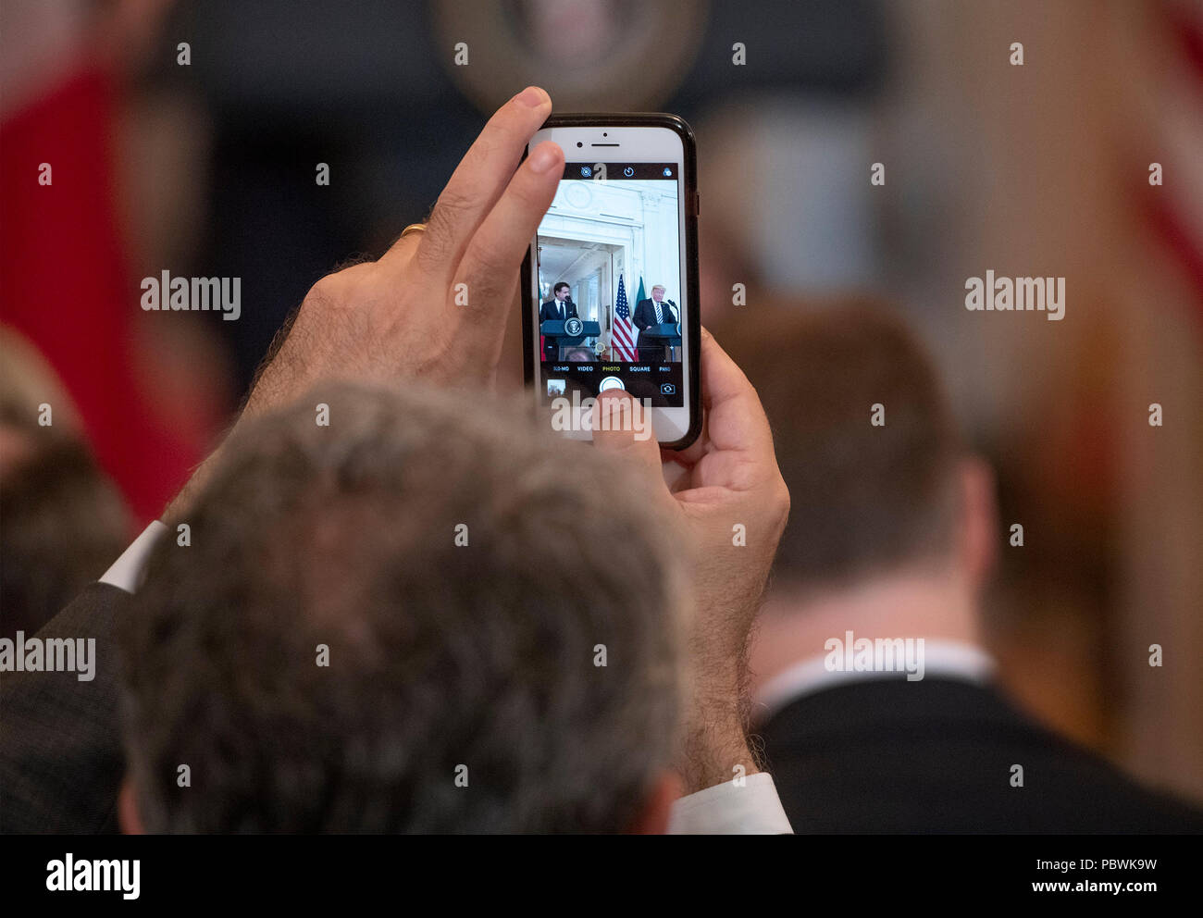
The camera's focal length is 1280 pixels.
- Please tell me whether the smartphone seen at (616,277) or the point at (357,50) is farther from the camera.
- That would be the point at (357,50).
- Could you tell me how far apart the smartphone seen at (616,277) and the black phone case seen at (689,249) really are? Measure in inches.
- They're about 1.3 inches apart.
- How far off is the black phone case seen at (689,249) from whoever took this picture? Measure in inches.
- Somewhere near 21.0 inches.
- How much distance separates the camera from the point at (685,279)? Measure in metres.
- The depth is 0.532 metres.
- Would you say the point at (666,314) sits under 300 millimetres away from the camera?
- nope
